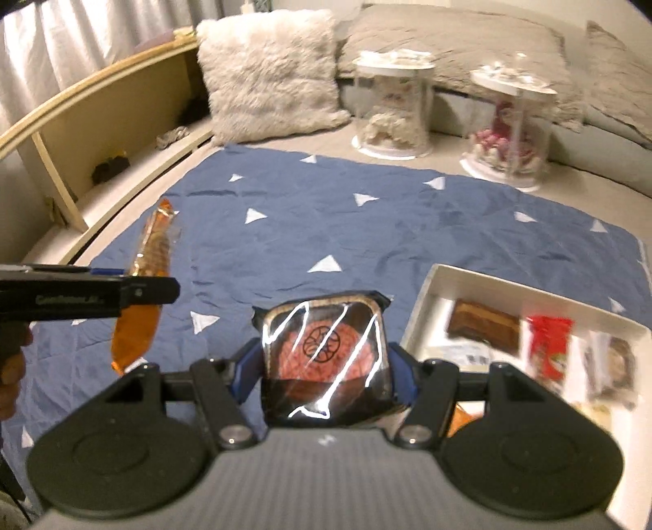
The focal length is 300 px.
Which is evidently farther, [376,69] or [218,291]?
[376,69]

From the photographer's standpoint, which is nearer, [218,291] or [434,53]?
[218,291]

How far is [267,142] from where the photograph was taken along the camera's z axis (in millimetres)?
715

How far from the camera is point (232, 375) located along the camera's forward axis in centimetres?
9.3

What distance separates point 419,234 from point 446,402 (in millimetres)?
379

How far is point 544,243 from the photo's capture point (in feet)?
1.244

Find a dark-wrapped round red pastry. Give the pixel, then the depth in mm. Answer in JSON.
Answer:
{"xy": [324, 347], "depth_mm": 118}

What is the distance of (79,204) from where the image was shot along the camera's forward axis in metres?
0.582

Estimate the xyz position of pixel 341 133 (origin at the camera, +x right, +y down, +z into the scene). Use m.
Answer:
(0.035, -0.379, 0.732)

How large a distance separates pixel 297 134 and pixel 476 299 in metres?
0.623

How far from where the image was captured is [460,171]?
0.580 metres

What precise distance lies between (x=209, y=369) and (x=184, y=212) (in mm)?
503

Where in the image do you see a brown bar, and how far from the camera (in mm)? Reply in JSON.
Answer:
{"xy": [483, 326], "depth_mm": 301}

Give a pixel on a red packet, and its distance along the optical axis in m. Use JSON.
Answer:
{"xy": [548, 347], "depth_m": 0.250}

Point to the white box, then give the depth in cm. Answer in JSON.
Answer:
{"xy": [424, 302], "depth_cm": 30.1}

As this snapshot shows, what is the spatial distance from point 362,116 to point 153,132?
0.667 m

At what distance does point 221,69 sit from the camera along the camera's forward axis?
579mm

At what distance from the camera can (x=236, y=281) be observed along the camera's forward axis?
401mm

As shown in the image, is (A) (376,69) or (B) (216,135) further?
(B) (216,135)

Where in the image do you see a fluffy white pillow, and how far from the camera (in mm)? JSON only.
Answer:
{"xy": [269, 69], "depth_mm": 583}

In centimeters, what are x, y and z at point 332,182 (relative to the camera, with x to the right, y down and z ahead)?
(0.8, -17.5, 53.9)

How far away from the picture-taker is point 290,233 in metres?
0.458
